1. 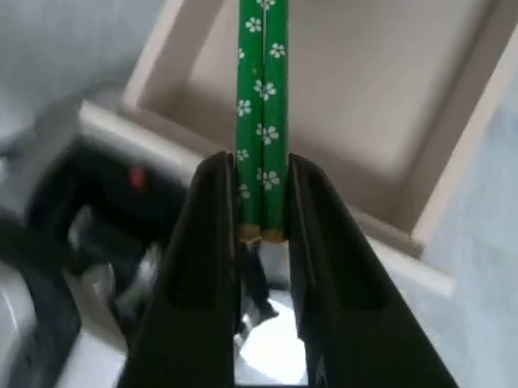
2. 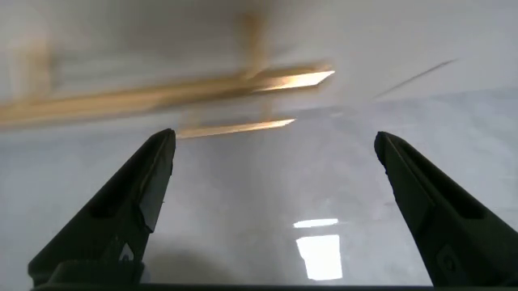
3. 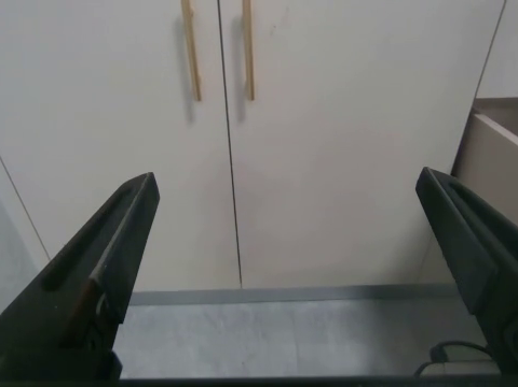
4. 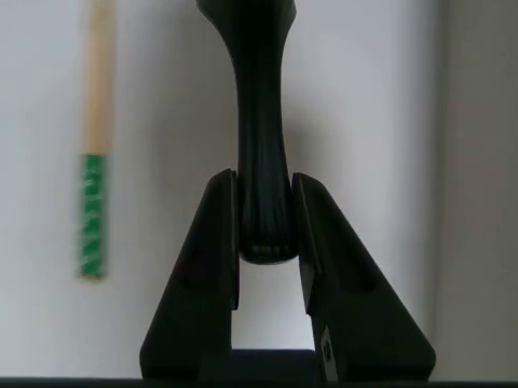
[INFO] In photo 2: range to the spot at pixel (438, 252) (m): 0.08
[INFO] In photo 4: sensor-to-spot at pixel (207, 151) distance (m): 0.19
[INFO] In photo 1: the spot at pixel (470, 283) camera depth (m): 0.97
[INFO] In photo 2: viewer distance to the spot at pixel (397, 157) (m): 0.10
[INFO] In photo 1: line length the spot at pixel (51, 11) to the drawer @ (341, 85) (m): 0.77
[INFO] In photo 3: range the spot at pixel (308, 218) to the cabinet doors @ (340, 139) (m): 0.17
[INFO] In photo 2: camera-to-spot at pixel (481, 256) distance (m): 0.07
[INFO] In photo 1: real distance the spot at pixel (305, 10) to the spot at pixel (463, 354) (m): 0.77
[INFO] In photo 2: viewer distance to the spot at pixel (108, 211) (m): 0.08
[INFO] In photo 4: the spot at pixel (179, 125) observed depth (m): 0.19
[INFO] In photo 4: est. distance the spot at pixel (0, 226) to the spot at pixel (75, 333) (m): 0.08
